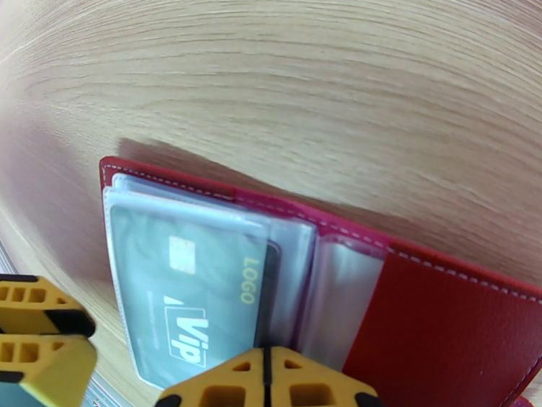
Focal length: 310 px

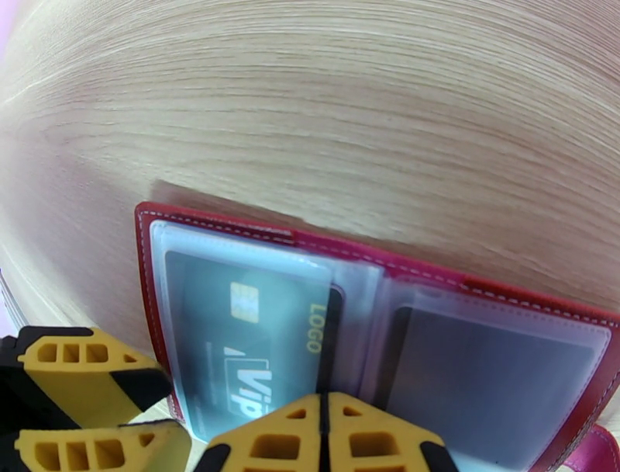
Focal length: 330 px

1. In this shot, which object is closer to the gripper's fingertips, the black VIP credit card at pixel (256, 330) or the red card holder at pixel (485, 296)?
black VIP credit card
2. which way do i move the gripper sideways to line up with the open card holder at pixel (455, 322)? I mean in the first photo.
right
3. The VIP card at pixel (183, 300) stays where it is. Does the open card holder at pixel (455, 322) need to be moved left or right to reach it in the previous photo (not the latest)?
left
